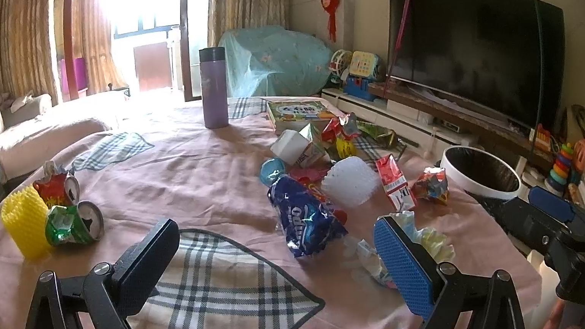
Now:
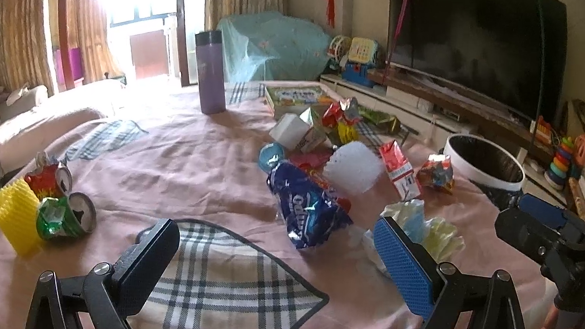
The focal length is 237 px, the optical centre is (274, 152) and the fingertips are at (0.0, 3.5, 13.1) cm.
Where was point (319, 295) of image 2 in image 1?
[316, 301]
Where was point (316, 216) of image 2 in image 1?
[313, 226]
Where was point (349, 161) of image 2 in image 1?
[346, 175]
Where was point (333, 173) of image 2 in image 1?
[331, 187]
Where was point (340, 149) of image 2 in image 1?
[338, 164]
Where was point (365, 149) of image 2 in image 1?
[361, 163]
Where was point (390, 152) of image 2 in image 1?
[386, 166]
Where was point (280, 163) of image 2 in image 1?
[280, 177]
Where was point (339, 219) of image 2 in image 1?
[335, 230]
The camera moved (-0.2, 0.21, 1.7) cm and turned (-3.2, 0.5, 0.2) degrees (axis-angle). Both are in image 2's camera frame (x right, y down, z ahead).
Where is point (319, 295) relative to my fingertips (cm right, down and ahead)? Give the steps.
In image 1: (316, 301)
Lens distortion: too large to triangulate
Estimated depth ≈ 17.2 cm
Right of the camera ≈ 3.8 cm
Down from the camera ≈ 12.3 cm
Offset = (right, down, depth) − fingertips = (3.8, 12.3, 17.2) − (0.0, 3.5, 13.1) = (3.8, 8.8, 4.1) cm
If I closed now, would that point be between the fingertips? no
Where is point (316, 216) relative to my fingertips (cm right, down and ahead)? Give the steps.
In image 1: (313, 226)
Lens distortion: small
Corrected for the turn = (313, 226) rotated by (3.2, -0.5, -0.2) degrees = (311, 211)
Parallax in x = 311 − 316 = -5 px, too small to triangulate
Estimated depth ≈ 19.8 cm
Right of the camera ≈ 3.6 cm
Down from the camera ≈ 5.6 cm
Offset = (right, down, depth) − fingertips = (3.6, 5.6, 19.8) − (0.0, 3.5, 13.1) = (3.6, 2.1, 6.7) cm
If I closed now, would that point be between the fingertips? no
